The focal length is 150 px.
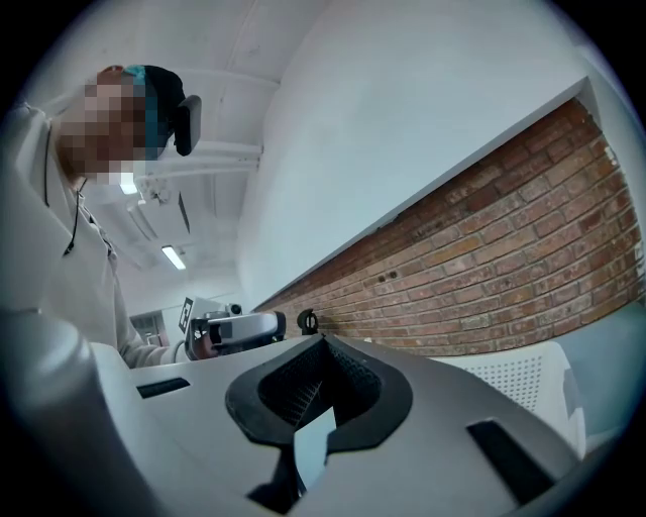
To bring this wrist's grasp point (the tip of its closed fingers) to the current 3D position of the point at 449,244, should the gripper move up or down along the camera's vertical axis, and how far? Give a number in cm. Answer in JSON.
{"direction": "up", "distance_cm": 10.8}

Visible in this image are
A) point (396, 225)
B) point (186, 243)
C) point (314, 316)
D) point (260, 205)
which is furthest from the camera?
point (186, 243)

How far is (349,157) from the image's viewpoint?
0.61 meters

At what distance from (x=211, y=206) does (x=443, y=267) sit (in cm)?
303.3

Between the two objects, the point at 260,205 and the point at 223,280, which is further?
the point at 223,280

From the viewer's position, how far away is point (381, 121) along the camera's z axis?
45.0 centimetres

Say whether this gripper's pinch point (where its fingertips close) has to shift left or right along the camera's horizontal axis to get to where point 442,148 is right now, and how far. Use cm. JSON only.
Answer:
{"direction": "right", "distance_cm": 37.0}

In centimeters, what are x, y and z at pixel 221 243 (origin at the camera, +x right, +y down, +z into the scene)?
(-244.4, -37.1, 327.6)

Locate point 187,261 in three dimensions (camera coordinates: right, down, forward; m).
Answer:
(-3.520, 0.047, 3.186)

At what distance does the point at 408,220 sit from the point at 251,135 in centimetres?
195.7

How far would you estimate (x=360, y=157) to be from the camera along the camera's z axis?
563 mm

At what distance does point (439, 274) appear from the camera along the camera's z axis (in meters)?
0.53

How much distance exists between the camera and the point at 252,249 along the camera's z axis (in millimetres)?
2210

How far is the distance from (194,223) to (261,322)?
3.26 m

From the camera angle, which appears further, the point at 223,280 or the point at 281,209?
the point at 223,280

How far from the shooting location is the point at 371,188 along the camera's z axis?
559 mm

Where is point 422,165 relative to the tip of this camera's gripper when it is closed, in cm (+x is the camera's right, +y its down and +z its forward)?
(32.8, -35.6, 28.5)

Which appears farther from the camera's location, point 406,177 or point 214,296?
point 214,296

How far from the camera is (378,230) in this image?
0.72 meters

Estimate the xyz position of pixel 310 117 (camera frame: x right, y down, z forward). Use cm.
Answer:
(-7.7, -88.7, 74.7)

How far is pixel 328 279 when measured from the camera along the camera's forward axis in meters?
1.11

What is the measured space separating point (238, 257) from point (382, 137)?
152.45 inches

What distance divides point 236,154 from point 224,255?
3.23m

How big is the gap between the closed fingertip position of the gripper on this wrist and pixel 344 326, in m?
1.06

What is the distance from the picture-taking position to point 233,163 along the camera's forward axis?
1413mm

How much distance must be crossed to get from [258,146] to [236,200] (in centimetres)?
122.6

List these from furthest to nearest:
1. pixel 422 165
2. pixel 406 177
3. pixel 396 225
pixel 396 225
pixel 406 177
pixel 422 165
